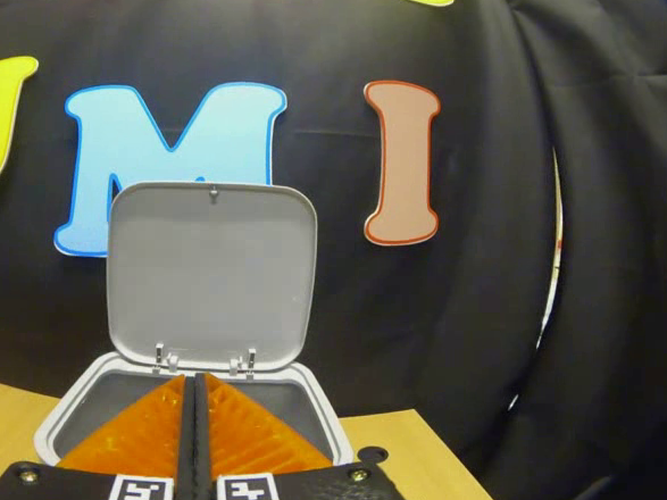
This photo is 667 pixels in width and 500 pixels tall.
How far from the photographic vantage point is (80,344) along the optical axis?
0.469 m

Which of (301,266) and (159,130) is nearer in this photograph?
(301,266)

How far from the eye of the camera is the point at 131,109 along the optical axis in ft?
1.396

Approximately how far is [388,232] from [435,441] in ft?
1.517

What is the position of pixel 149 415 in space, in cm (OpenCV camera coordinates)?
(-5.7, 6.8, 10.2)

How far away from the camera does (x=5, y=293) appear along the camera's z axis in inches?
16.20

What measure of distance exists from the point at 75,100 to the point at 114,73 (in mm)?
80

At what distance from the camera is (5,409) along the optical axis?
38.8cm

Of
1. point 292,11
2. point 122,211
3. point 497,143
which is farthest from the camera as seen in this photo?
point 497,143

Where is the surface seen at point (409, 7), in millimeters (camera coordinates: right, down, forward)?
(209, -516, 564)

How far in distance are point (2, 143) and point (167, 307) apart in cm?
44.2

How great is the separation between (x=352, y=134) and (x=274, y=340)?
1.208 feet

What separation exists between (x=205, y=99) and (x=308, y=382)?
441mm

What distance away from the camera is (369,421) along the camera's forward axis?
2.219 ft

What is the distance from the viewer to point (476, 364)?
0.673 meters

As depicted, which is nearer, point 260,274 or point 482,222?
point 260,274

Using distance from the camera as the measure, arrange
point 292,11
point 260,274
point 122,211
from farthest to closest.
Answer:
point 292,11 > point 260,274 > point 122,211

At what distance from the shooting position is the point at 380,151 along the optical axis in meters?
0.555

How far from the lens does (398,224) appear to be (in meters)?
0.588

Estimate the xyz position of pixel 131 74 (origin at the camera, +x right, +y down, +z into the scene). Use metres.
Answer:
(-0.287, -0.310, 0.428)

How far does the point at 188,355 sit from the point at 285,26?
57.0 centimetres

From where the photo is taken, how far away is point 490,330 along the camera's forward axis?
2.169 ft

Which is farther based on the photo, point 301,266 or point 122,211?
point 301,266
